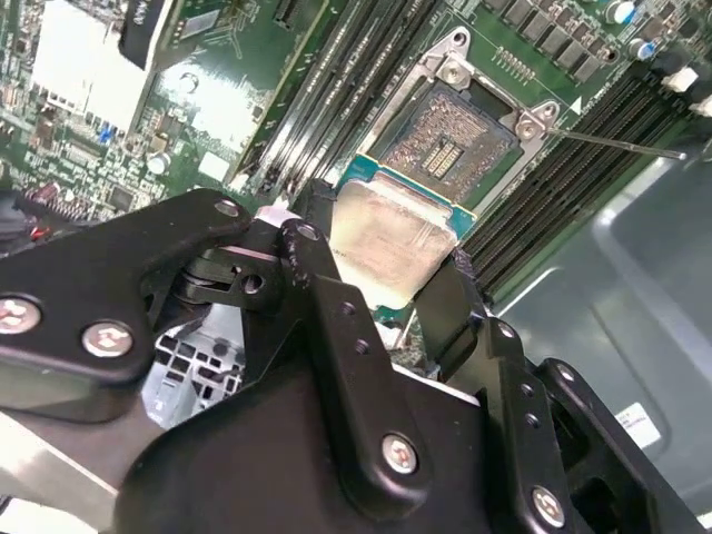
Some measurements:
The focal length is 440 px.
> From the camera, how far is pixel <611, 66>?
19.7 cm
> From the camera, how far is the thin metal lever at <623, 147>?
21.5 cm
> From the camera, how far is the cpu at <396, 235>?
14.2 cm
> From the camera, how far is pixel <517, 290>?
26.7 cm
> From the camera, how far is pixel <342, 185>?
13.4 cm
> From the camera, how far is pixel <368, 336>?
8.1 cm
